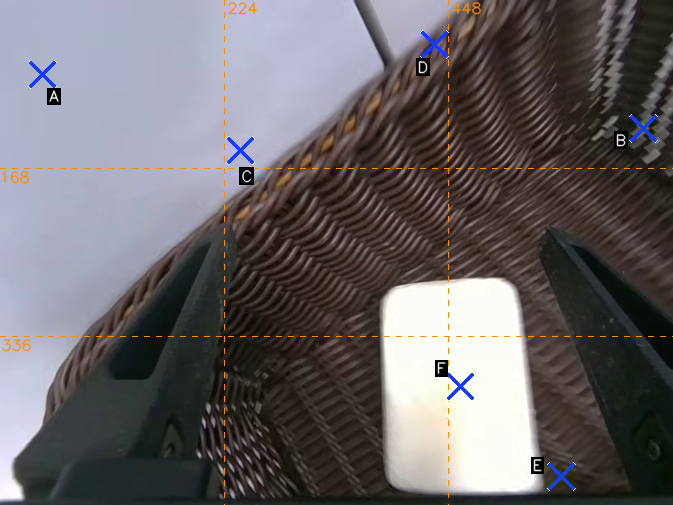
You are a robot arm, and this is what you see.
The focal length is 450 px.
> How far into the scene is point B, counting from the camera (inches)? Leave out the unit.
7.4
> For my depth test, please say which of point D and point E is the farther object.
point E
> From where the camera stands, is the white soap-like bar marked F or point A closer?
point A
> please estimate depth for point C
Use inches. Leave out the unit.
6.4
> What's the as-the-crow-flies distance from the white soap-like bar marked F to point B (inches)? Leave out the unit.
5.4
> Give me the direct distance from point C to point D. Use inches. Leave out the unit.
3.0
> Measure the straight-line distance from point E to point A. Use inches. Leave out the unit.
9.3
